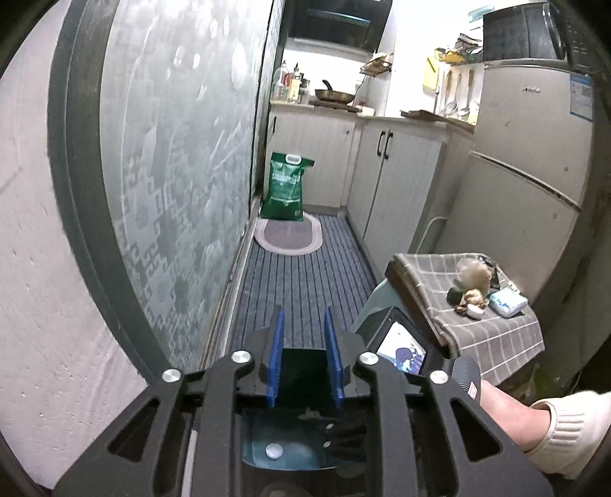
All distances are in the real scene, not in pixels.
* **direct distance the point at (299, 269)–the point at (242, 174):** 0.494 metres.
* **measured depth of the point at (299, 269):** 1.077 metres.
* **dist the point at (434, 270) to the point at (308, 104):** 1.302 metres.
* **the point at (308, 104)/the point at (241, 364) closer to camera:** The point at (241, 364).
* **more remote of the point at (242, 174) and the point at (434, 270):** The point at (242, 174).
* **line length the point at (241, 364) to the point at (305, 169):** 1.488 metres.
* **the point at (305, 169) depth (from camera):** 1.444 metres.
